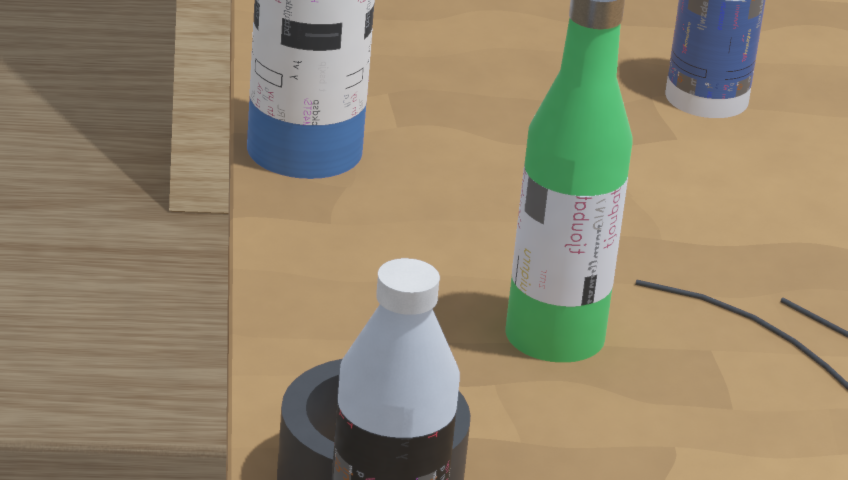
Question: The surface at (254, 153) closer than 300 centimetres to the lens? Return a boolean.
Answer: true

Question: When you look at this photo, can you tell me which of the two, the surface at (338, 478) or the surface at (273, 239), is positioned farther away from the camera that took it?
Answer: the surface at (273, 239)

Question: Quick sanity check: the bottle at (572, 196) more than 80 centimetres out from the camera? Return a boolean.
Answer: true

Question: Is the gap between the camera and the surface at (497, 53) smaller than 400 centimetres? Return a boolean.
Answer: true

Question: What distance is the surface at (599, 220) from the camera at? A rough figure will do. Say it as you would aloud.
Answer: one hundred fifty-seven centimetres

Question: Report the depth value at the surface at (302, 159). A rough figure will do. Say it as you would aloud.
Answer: one hundred seventy-seven centimetres

